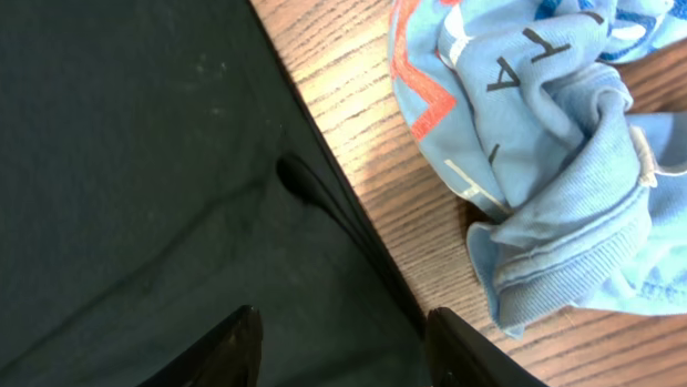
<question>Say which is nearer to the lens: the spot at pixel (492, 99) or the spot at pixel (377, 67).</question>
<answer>The spot at pixel (492, 99)</answer>
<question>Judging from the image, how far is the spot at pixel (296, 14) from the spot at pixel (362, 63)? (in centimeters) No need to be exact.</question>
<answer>4 centimeters</answer>
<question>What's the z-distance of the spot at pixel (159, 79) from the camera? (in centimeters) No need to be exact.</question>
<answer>19 centimeters</answer>
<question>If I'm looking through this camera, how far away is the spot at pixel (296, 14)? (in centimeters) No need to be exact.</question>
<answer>17 centimeters</answer>
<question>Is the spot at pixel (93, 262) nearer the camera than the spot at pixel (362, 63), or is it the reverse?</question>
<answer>The spot at pixel (362, 63)</answer>
